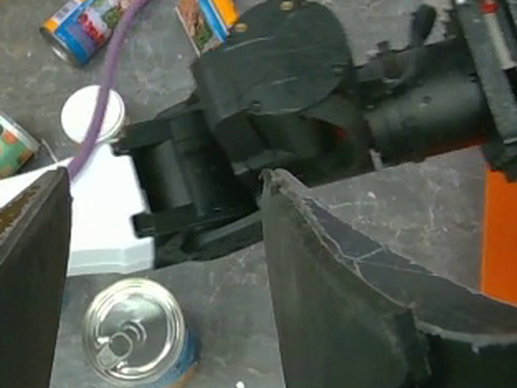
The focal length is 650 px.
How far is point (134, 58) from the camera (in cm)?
77.3
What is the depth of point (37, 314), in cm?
10.9
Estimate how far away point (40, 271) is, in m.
0.112
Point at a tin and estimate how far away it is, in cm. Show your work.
Location: (142, 347)
Edges: (91, 364), (184, 317)
Apparent size = √((184 − 91)² + (364 − 317)²) = 104 px
Actual size ≈ 8.3 cm
Depth = focal length × actual size / apparent size = 650 × 8.3 / 104 = 51.9 cm
